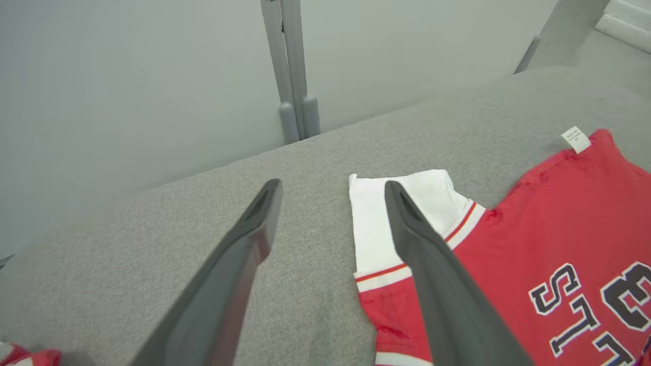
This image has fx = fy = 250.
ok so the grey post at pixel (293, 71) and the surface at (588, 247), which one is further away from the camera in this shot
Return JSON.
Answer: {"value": "grey post at pixel (293, 71)"}
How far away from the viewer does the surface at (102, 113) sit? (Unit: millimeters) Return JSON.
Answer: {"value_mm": 469}
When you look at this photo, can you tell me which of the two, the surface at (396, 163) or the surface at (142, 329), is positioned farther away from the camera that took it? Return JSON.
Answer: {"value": "surface at (396, 163)"}
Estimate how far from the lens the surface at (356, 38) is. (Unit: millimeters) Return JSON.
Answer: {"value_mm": 601}
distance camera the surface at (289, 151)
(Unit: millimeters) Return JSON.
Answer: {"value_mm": 368}
